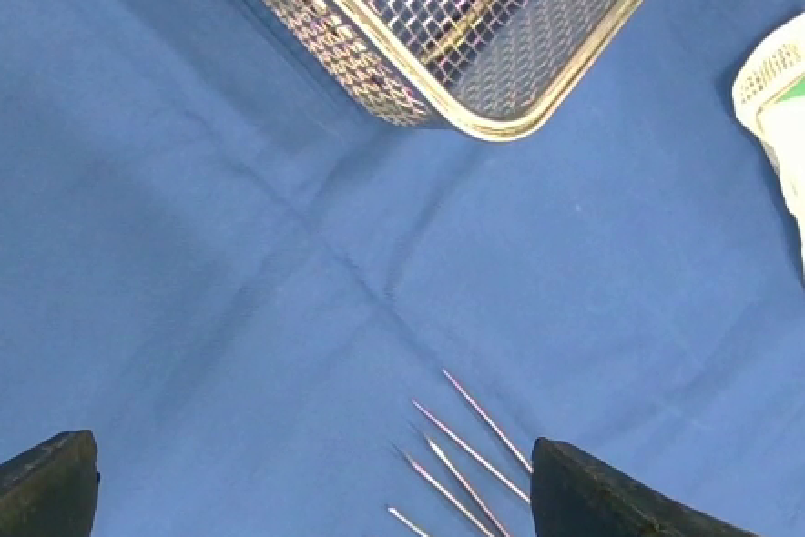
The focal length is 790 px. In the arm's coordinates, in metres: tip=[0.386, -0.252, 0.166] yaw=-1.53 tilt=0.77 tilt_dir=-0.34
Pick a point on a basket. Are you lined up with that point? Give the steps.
Basket: at (456, 11)
Where the gripper would land if lowered vertically: (182, 343)
Gap right in the image ≈ 0.104 m
Gap up in the image ≈ 0.120 m
Image right, in the arm's axes = (cos(yaw), sin(yaw)) = (cos(-1.53), sin(-1.53)) = (0.041, -0.999)
Image up, in the arm's axes = (-sin(yaw), cos(yaw)) = (0.999, 0.041)
Move = gap right * image right + gap up * image up = 0.104 * (0.041, -0.999) + 0.120 * (0.999, 0.041) = (0.124, -0.099) m
Target = tip + move = (0.386, -0.252) + (0.124, -0.099) = (0.510, -0.351) m
Distance to move = sqrt(0.124^2 + (-0.099)^2) = 0.159 m
Lined up (within 0.02 m)? 0.159 >= 0.02, so no
